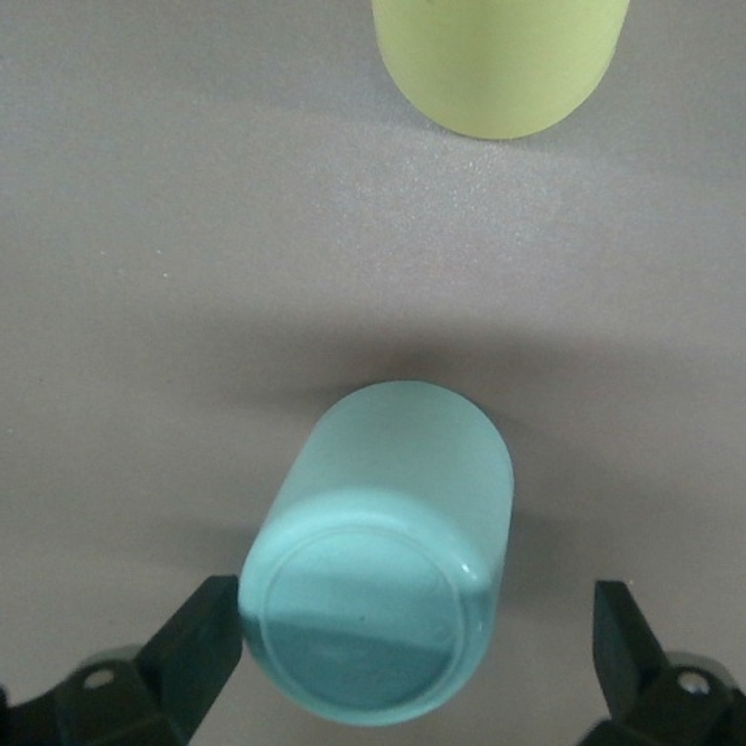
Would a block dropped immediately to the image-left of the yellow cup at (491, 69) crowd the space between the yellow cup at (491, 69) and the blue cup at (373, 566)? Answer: Yes.
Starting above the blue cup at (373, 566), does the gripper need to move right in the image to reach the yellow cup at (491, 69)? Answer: Yes.
